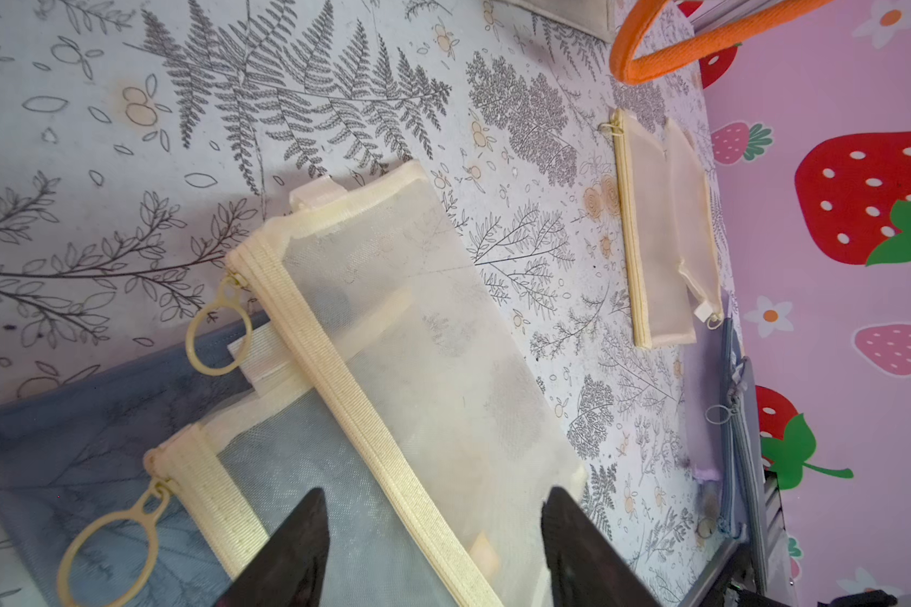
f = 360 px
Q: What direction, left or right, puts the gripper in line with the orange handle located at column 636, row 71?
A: right
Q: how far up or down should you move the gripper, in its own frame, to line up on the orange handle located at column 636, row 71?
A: up by 10.3 centimeters
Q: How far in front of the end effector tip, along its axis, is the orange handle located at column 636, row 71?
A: 21.5 centimeters
